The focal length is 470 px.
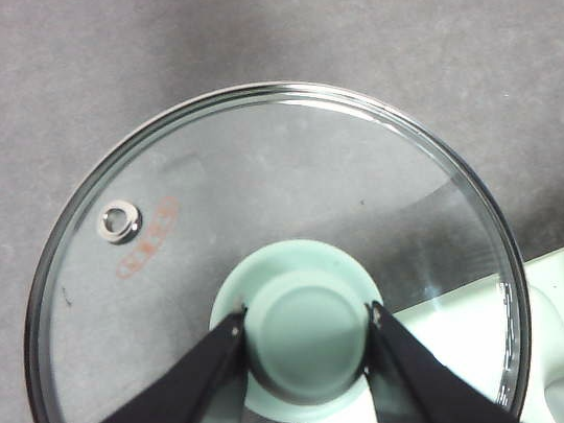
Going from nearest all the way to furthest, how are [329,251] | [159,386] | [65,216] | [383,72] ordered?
[159,386] → [329,251] → [65,216] → [383,72]

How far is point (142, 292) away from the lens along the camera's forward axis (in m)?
0.167

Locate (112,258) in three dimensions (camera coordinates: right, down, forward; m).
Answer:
(-0.054, 0.015, 0.156)

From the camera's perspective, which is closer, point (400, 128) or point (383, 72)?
point (400, 128)

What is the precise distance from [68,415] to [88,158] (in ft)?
0.880

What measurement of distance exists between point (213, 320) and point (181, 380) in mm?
39

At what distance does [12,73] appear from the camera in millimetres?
393

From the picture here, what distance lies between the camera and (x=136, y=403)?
8.0 centimetres

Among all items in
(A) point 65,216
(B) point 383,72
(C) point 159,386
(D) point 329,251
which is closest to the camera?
(C) point 159,386

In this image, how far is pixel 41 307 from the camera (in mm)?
146

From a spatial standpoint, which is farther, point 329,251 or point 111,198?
point 111,198

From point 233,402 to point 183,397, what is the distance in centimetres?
2.5

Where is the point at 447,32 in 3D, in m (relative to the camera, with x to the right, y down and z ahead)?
(0.144, -0.156, 0.406)

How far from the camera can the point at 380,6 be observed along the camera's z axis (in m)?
0.410

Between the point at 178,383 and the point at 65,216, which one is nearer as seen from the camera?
the point at 178,383

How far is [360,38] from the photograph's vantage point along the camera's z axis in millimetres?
404

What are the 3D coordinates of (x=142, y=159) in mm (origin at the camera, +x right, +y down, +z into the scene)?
(-44, -17, 152)

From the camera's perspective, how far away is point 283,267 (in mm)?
116

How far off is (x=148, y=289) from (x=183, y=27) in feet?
0.985

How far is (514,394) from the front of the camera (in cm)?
14.9

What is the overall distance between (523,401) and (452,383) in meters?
0.088

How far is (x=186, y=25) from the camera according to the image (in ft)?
1.325

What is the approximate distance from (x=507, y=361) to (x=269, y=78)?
0.994ft
